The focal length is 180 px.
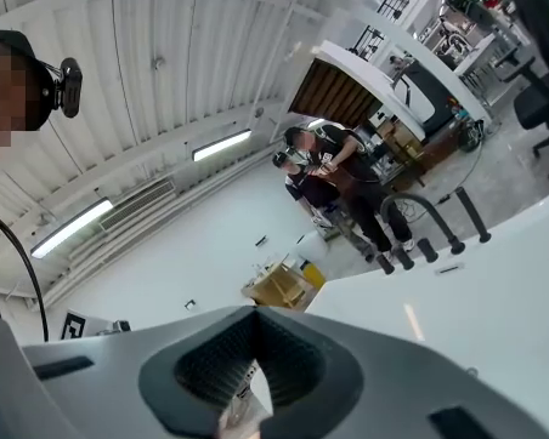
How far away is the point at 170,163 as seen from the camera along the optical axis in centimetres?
236.4

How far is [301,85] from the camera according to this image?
3056 millimetres

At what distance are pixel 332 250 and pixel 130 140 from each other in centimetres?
336.7

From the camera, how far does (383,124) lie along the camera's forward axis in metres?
2.769

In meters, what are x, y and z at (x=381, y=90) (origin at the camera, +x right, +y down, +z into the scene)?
(1.733, -1.994, 2.297)

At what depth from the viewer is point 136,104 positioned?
4.223ft

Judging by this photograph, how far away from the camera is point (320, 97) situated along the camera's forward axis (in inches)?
131.54

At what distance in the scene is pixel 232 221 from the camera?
3365mm

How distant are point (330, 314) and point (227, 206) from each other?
9.486 feet

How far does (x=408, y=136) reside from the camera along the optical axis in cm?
229.6

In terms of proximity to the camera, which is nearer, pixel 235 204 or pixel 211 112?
pixel 211 112

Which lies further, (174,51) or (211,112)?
(211,112)

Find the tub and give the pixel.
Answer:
(524, 273)

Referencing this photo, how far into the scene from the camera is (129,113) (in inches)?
50.84

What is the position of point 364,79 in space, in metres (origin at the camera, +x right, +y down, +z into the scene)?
(1.415, -2.087, 2.208)

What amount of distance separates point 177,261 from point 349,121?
476.9cm

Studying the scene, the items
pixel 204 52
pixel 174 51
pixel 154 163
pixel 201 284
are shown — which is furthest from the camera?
pixel 201 284

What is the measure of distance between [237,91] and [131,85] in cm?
151.4
